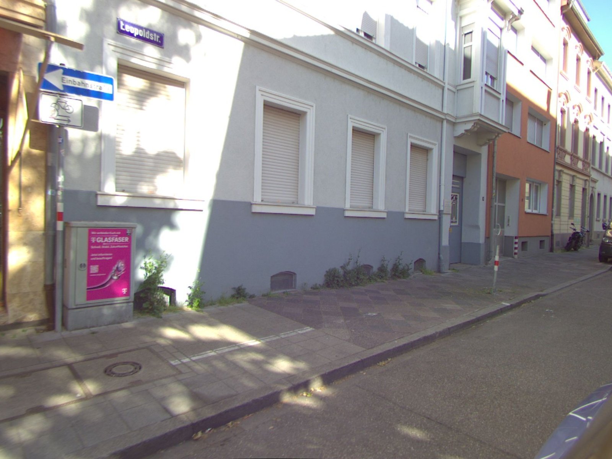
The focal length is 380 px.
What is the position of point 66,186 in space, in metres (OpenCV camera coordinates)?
(-2.94, -0.50, 4.44)

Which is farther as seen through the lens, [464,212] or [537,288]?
[464,212]

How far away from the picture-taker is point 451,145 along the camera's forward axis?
11337 millimetres

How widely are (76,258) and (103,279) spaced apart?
397 mm

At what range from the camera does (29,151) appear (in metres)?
4.13

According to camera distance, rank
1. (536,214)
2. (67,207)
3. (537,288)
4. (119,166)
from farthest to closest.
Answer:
(536,214)
(537,288)
(119,166)
(67,207)

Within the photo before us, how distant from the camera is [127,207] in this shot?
194 inches

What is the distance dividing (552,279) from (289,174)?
7.85m

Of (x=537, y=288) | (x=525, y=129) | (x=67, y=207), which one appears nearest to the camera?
(x=67, y=207)

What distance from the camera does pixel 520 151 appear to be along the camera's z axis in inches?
598

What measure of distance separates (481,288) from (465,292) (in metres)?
0.83

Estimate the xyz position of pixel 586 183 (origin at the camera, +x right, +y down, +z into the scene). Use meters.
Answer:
(16.21, -2.58, 23.40)

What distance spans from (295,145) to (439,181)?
5.41 m

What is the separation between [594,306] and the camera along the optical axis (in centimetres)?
747

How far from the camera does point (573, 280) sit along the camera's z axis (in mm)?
10463

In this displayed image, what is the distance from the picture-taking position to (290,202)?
7.01 meters

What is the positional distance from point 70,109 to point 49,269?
5.92 feet

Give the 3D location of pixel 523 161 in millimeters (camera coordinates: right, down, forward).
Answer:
(8349, -2514, 15371)

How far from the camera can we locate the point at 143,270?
200 inches

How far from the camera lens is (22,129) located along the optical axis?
3984mm

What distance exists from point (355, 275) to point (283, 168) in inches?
107

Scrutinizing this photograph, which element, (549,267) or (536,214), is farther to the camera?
(536,214)

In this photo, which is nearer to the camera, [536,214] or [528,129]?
[528,129]
